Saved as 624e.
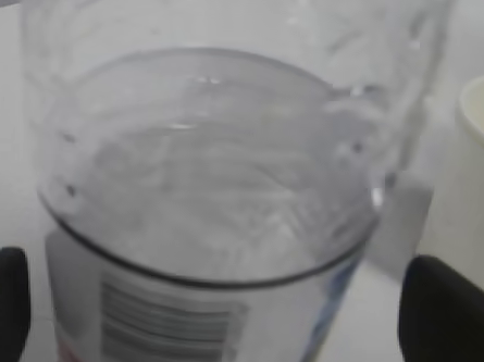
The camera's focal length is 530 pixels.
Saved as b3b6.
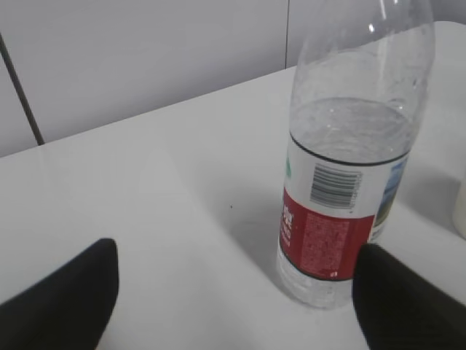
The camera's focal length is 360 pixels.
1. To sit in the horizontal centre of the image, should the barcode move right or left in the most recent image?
left
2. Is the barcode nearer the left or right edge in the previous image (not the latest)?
left
